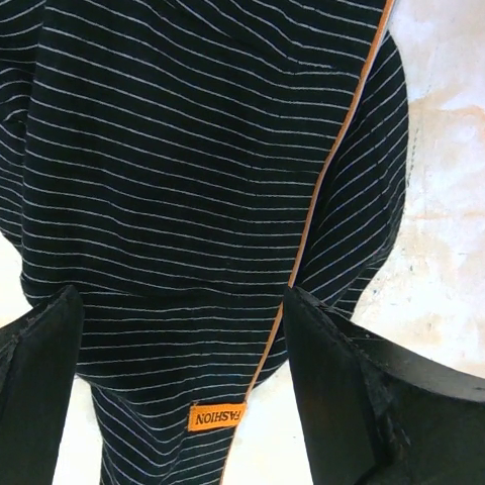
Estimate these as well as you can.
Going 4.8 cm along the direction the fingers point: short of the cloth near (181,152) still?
no

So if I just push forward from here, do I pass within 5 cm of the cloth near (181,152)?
yes

